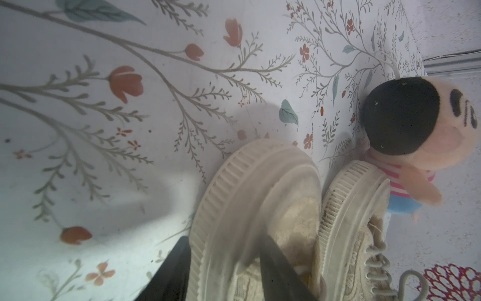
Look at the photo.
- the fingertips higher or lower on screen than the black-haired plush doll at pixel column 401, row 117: Lower.
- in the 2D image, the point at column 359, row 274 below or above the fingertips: Below.
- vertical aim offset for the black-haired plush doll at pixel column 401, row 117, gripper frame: Up 3.3 centimeters.
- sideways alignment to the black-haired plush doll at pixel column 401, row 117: Right 19.2 centimeters.
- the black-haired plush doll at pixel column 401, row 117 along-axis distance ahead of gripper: 11.9 centimeters.
